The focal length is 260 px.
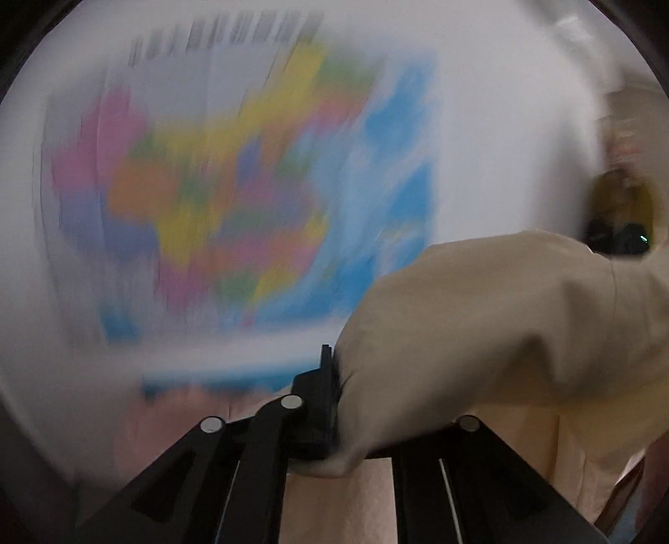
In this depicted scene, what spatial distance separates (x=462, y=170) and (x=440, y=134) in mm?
106

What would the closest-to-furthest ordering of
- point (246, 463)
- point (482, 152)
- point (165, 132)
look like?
point (246, 463) → point (165, 132) → point (482, 152)

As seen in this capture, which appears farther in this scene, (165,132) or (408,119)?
(408,119)

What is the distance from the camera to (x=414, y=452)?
6.1 cm

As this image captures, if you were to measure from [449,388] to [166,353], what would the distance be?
626 mm

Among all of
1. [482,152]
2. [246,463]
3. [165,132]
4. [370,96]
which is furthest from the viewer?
[482,152]

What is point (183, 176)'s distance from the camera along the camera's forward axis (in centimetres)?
38.3

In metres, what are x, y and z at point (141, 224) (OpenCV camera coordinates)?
(-0.378, -0.114, 0.386)

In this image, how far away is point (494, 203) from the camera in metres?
0.59

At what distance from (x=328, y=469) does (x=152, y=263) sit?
1.704ft

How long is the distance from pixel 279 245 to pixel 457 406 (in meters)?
0.46

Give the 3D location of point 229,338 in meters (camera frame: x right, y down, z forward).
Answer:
(-0.240, 0.124, 0.533)

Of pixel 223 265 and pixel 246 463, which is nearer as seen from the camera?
pixel 246 463

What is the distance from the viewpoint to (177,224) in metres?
0.41

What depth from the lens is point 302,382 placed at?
95 millimetres

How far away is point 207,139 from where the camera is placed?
14.66 inches

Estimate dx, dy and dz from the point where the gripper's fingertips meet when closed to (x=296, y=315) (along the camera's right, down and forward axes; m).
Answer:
(-0.086, 0.036, 0.425)

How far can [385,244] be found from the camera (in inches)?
21.66

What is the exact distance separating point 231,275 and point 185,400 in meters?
0.27

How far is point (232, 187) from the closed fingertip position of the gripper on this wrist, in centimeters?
40.7

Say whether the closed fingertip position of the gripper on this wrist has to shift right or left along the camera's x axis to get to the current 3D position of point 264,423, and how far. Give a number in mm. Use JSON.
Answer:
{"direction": "left", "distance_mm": 23}

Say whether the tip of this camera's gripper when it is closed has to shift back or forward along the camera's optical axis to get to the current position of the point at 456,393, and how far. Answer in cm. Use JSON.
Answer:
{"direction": "back", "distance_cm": 6.1}

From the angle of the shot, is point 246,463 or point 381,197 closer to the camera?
point 246,463

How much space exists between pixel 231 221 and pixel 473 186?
22.49 inches

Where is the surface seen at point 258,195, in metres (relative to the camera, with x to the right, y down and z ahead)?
(-0.144, -0.162, 0.443)

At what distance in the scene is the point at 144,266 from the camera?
41.6cm

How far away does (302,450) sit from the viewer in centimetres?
6.9
